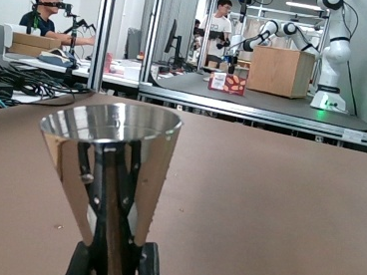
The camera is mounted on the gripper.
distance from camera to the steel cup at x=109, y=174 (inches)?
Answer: I'd say 4.3in.
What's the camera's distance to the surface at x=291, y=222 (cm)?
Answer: Roughly 57.0cm.
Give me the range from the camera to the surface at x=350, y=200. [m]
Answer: Roughly 0.734m from the viewpoint.
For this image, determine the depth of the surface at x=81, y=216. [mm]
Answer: Approximately 120mm.
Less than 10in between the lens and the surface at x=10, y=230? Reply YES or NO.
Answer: NO
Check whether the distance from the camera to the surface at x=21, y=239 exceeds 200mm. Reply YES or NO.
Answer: YES
